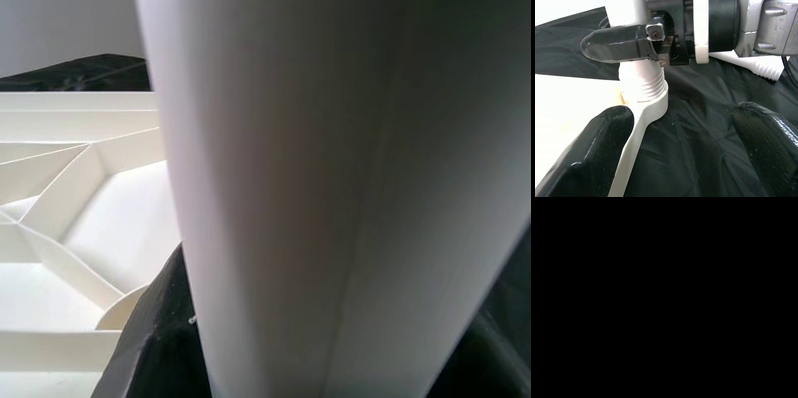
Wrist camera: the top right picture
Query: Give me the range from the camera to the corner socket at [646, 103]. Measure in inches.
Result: ~8.0 inches
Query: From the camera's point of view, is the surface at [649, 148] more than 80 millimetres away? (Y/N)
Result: Y
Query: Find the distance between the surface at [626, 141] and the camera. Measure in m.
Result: ~0.092 metres
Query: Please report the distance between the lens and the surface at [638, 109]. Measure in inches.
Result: ~7.7 inches
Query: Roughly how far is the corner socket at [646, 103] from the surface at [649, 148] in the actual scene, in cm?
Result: ~5.4 centimetres
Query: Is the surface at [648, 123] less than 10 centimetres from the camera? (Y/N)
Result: N
